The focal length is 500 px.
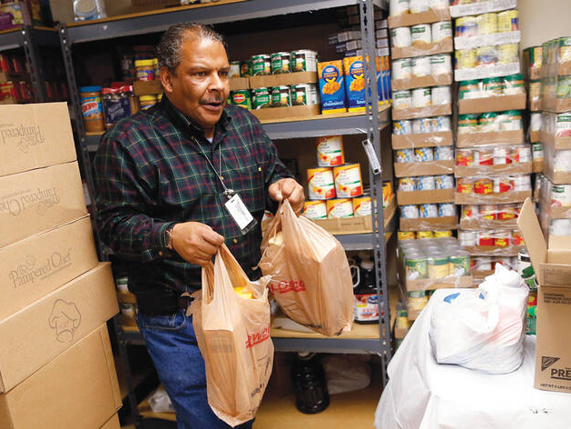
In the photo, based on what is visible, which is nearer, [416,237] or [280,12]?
[280,12]

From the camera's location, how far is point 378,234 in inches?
90.2

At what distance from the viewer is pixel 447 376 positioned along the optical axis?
4.20 ft

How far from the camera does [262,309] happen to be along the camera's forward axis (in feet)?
5.09

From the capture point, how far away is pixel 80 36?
240cm

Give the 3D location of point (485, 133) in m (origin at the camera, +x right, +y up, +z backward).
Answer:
(0.96, 0.39, -2.39)

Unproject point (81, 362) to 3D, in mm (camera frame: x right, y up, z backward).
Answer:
(-676, -488, -1678)

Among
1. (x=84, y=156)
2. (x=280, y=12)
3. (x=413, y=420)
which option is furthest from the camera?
(x=84, y=156)

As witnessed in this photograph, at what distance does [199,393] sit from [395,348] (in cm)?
123

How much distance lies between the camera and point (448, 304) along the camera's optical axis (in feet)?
4.46

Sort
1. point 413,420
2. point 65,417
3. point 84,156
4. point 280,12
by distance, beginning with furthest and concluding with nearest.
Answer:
point 84,156
point 280,12
point 65,417
point 413,420

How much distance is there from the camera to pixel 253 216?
194 centimetres

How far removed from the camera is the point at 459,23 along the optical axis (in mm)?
2333

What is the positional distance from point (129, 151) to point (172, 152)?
0.46 ft

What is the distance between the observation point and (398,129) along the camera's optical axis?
249 centimetres

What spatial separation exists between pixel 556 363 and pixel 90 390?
1.43 metres

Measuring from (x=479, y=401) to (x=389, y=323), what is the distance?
1183 millimetres

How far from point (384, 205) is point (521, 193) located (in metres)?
0.66

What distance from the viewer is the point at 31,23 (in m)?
2.61

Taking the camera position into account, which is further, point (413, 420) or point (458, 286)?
point (458, 286)

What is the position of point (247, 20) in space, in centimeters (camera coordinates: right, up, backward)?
(-19, 94, -245)

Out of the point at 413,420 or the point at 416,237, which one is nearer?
the point at 413,420

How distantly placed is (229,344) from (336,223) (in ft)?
3.40
